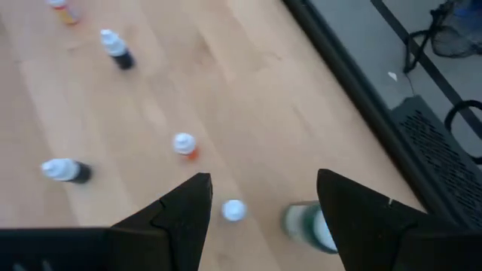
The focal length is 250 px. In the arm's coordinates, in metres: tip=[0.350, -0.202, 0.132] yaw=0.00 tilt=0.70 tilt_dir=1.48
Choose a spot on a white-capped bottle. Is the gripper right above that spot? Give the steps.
White-capped bottle: pixel (233, 211)
Where the gripper would land: (243, 202)
Offset right in the image ≈ -0.011 m
Offset up in the image ≈ -0.010 m
Image right, in the arm's axes = (cos(yaw), sin(yaw)) = (cos(0.00), sin(0.00)) = (1.000, 0.000)
Image up, in the arm's axes = (-sin(yaw), cos(yaw)) = (0.000, 1.000)
Move = offset right × image right + offset up × image up = -0.011 × (1.000, 0.000) + (-0.010) × (0.000, 1.000) = (-0.011, -0.010) m
Target = tip + move = (0.350, -0.202) + (-0.011, -0.010) = (0.339, -0.212) m
Length of the move = √((-0.011)² + (-0.010)²) = 0.015 m
Lined up (within 0.02 m)? 0.015 < 0.02, so yes
